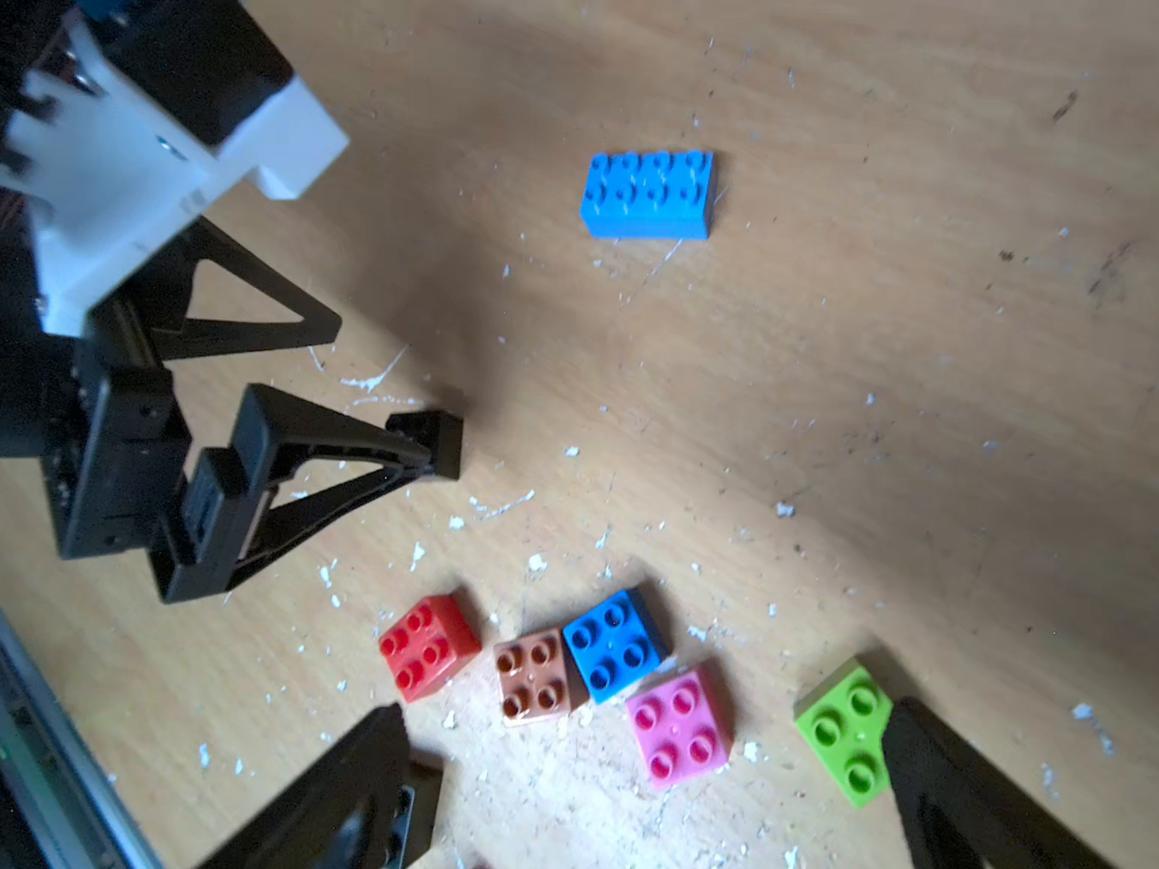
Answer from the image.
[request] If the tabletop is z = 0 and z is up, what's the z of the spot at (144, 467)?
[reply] Its height is 5.0 inches.
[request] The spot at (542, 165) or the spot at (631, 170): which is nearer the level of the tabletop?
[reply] It's the spot at (542, 165).
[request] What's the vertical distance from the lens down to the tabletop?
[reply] The camera is at 8.9 inches.
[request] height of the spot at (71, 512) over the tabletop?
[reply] Its height is 5.1 inches.
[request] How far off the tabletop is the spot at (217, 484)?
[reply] It's 4.7 inches up.
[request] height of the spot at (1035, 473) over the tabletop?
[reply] Its height is 0.0 inches.
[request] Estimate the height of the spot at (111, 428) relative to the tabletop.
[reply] It's 5.5 inches up.
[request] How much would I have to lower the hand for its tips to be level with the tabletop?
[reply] I'd estimate 4.9 inches.
